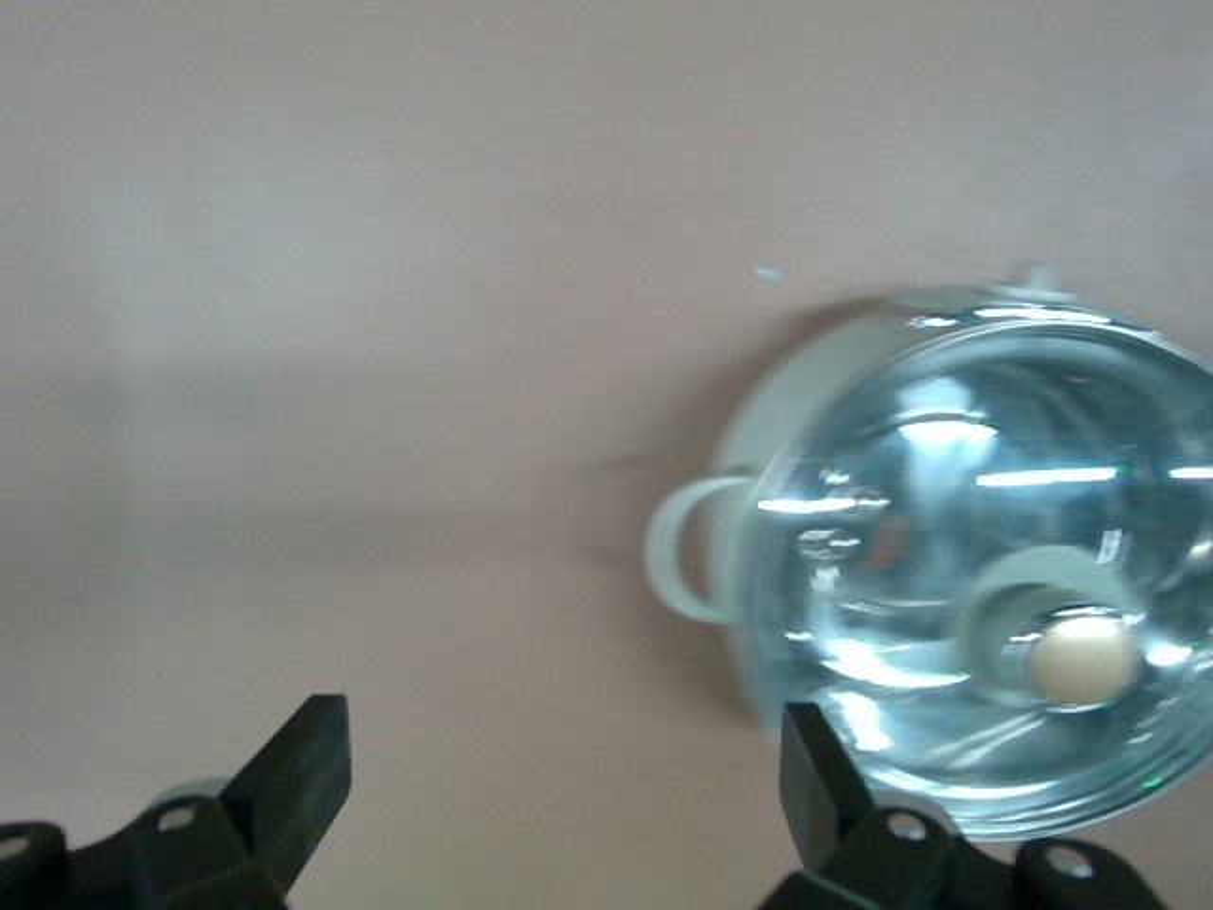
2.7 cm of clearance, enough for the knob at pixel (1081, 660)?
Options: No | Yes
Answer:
No
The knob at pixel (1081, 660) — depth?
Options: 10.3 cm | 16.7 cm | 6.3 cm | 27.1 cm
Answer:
27.1 cm
